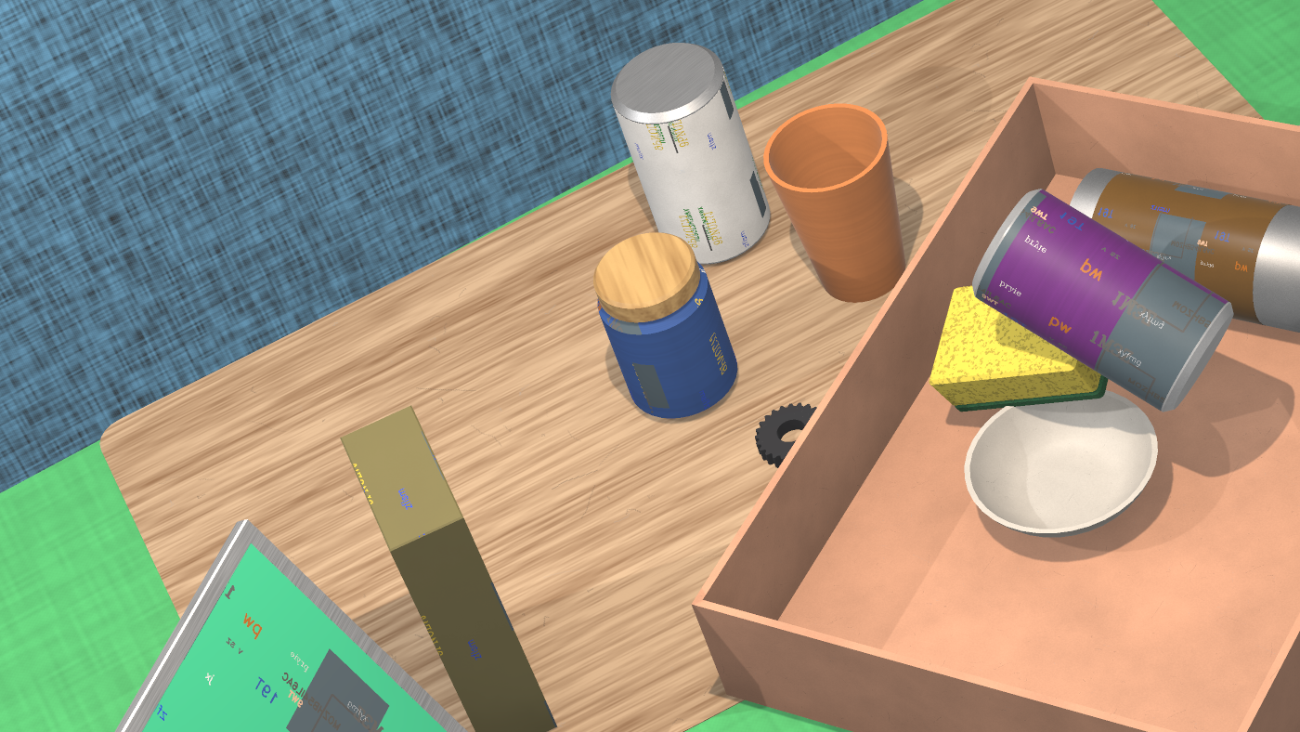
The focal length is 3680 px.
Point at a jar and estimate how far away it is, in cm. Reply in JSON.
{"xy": [664, 325], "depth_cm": 200.9}
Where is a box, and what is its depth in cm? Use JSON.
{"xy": [446, 575], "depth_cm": 183.6}
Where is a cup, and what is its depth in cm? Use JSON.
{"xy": [840, 197], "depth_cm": 202.1}
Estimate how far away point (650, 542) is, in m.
2.007
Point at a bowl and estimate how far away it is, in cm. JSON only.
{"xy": [1061, 464], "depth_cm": 195.9}
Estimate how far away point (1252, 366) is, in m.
1.977
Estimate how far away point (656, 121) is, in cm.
206.1
